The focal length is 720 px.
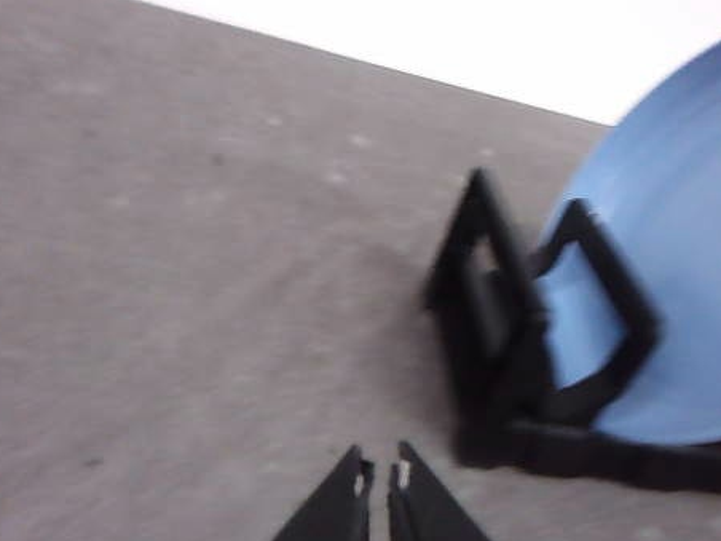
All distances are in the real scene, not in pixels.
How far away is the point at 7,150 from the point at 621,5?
0.56 metres

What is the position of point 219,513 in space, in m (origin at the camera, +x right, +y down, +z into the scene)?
(-0.048, 0.083, 0.247)

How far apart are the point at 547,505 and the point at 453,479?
1.58 inches

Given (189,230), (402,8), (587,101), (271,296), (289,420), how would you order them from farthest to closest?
(587,101)
(402,8)
(189,230)
(271,296)
(289,420)

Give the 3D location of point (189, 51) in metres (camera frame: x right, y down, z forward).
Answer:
(-0.139, -0.177, 0.600)

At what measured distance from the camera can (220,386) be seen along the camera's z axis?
29.7cm

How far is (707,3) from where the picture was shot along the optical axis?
0.69 metres

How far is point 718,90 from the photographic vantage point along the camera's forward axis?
35.7cm

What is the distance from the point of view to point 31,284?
12.53 inches

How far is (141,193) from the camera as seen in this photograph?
40.4cm

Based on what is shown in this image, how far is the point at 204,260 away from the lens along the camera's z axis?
36.7 cm

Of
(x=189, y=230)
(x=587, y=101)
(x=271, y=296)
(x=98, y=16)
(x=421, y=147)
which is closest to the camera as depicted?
(x=271, y=296)

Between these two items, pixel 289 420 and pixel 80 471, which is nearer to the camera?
pixel 80 471

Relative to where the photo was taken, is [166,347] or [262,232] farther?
[262,232]

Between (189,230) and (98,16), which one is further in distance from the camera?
(98,16)

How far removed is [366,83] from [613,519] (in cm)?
46.2

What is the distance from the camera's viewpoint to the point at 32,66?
1.648 feet

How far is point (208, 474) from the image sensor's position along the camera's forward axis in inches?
10.21

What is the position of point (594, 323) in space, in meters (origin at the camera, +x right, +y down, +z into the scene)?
(0.110, 0.025, 0.338)

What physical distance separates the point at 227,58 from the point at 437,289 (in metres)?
0.34

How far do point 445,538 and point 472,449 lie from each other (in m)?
0.21

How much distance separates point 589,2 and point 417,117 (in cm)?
22.0

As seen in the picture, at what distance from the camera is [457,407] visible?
322 mm
